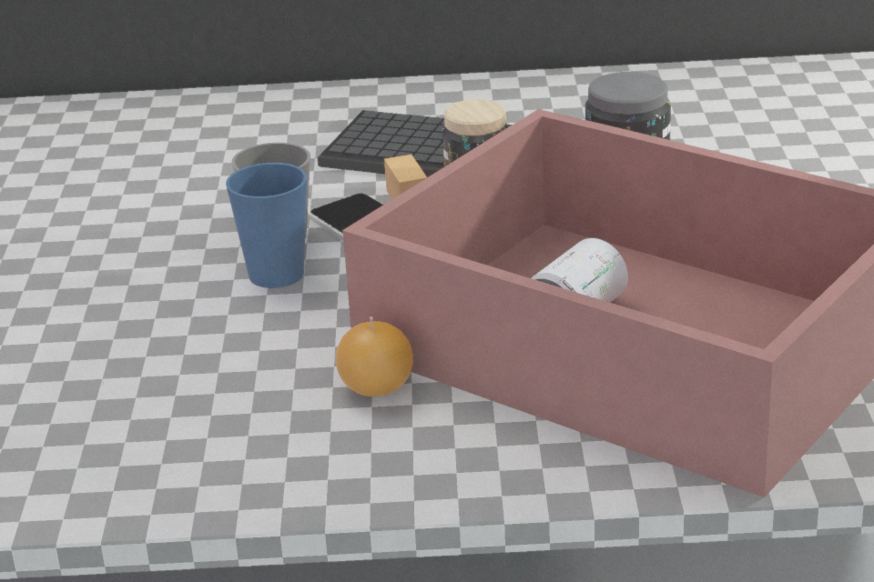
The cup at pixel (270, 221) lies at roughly 1.6 meters from the camera.
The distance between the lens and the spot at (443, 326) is 1.4 meters.
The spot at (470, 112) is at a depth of 1.7 meters.
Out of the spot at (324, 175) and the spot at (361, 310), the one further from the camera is the spot at (324, 175).
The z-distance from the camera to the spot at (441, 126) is 1.9 meters.
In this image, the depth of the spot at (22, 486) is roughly 1.3 meters.
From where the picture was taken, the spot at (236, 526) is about 1.3 meters away.
